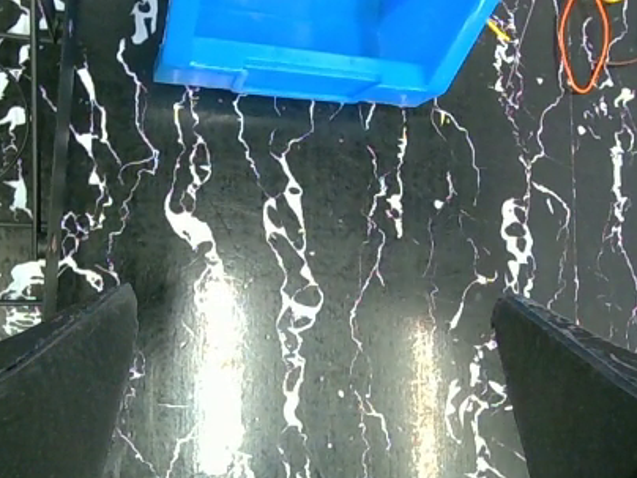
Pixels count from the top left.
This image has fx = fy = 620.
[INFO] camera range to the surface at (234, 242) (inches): 13.5
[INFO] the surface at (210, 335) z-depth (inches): 13.2
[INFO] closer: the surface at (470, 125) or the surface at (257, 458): surface at (257, 458)
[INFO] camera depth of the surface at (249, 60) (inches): 11.6
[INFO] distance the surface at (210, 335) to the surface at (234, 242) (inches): 2.1
